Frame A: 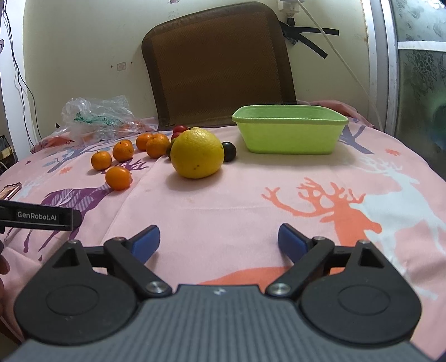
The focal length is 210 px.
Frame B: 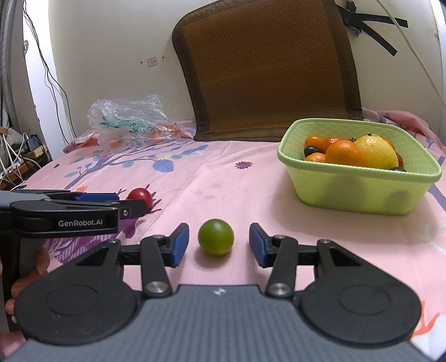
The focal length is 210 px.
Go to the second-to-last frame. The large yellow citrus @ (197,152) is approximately 0.061 m in width.
